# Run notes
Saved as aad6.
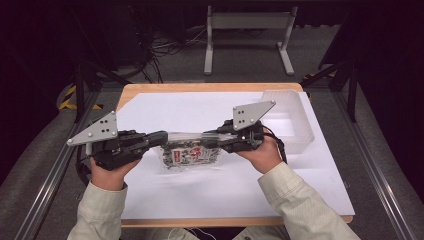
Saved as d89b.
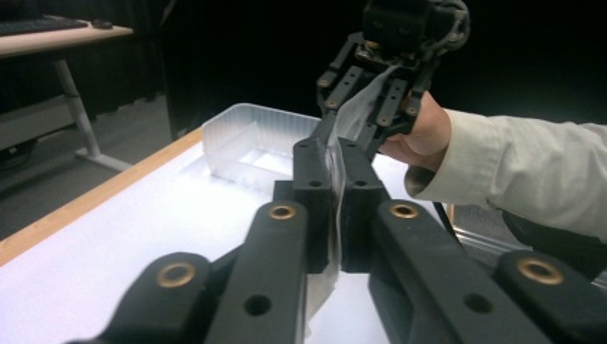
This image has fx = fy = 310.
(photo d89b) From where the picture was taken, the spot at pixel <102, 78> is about 2.21m away.
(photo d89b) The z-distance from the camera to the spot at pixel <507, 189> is 0.32m.
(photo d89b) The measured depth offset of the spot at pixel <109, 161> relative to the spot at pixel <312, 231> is 1.68m.
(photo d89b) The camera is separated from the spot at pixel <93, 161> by 1.77m.
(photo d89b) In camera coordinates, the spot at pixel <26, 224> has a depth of 1.35m.
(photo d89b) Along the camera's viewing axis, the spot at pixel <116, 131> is 2.14m out.
